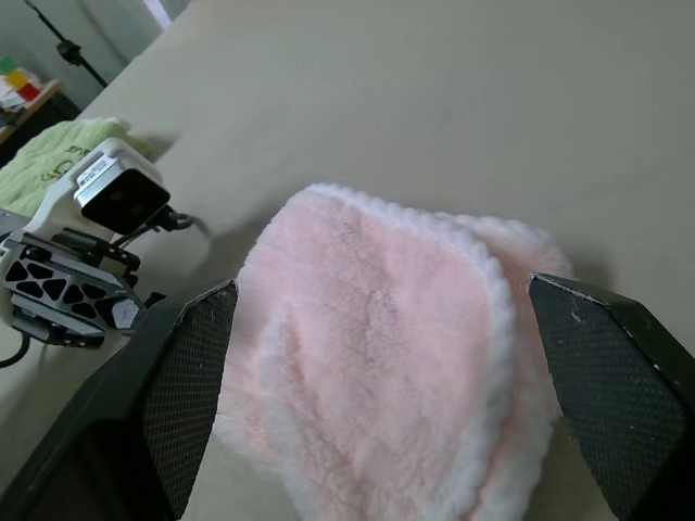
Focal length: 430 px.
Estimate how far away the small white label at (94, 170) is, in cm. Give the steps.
Actual span ~ 2.4 cm
Edges: (78, 184), (111, 157)
Span in the image = sqrt((111 - 78)**2 + (184 - 157)**2) = 43 px
Distance = focal length * actual span / span in the image = 430 * 2.4 / 43 = 24.0 cm
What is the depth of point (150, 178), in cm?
25.6
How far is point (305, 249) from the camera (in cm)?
19.4
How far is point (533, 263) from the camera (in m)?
0.16
